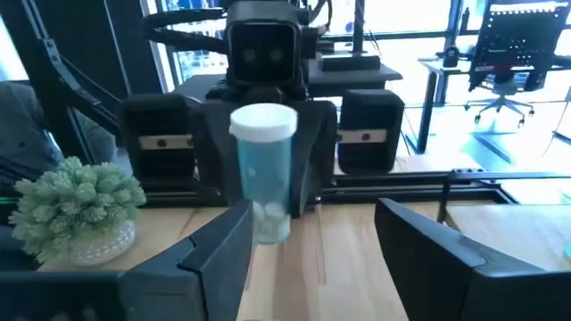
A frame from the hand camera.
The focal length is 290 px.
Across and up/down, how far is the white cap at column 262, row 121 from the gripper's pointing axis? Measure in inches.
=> left 0.9 inches, up 1.2 inches
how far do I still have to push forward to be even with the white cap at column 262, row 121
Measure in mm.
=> approximately 19 millimeters
